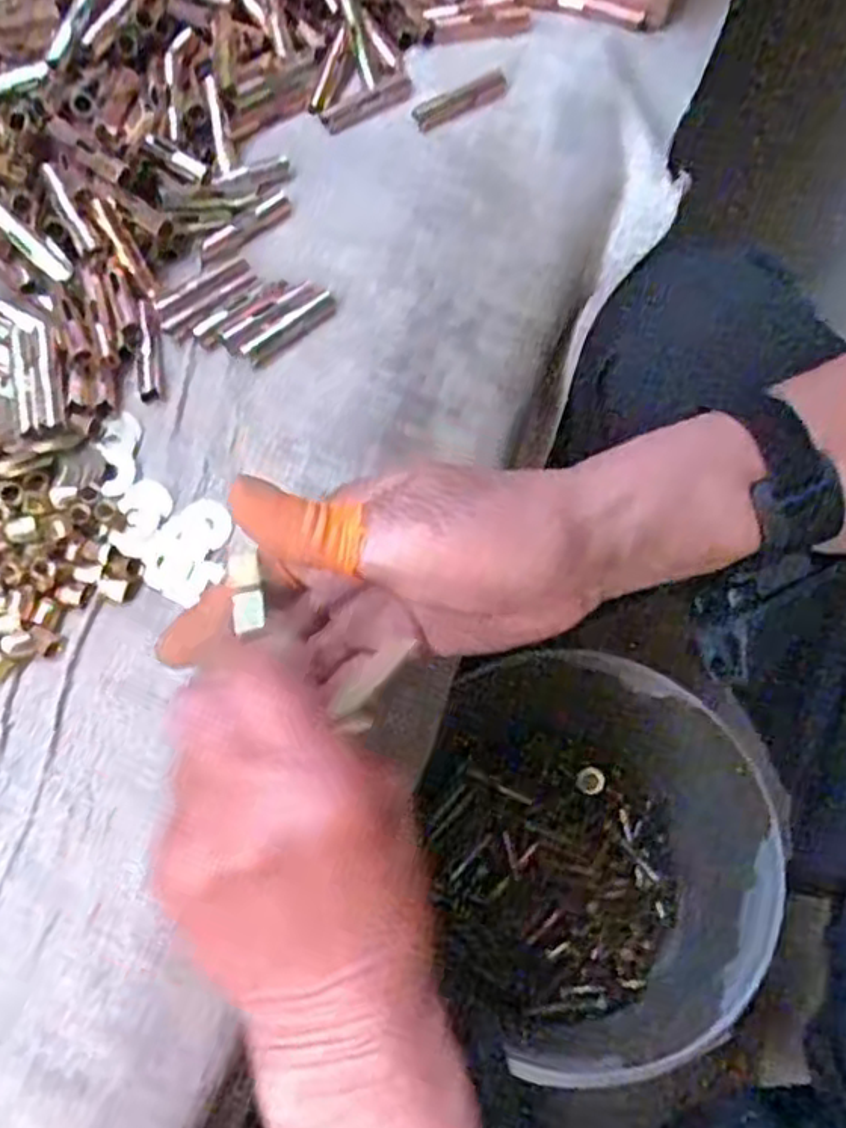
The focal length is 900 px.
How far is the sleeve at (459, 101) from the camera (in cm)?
42.5
